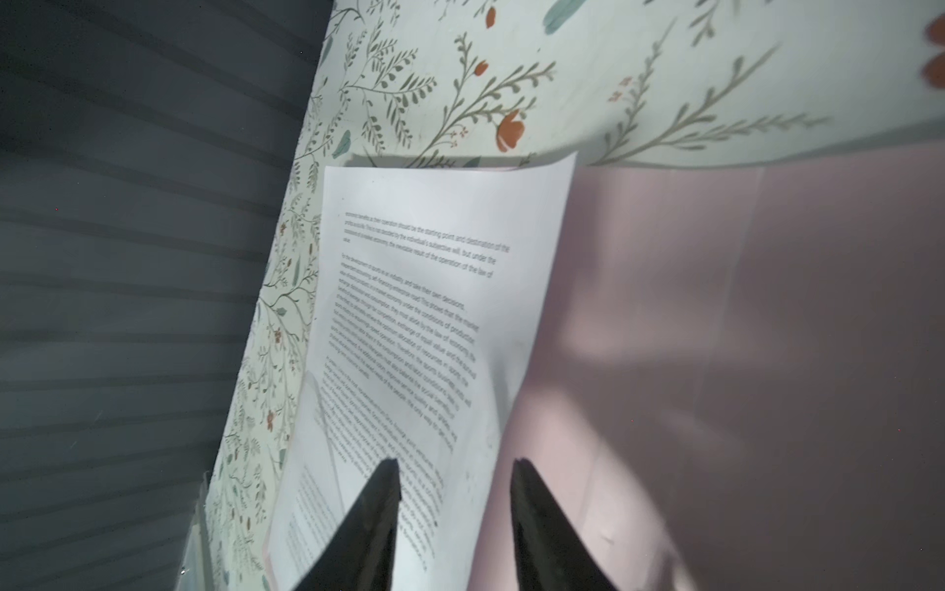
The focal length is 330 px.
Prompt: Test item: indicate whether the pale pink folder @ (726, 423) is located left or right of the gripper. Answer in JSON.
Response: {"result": "right"}

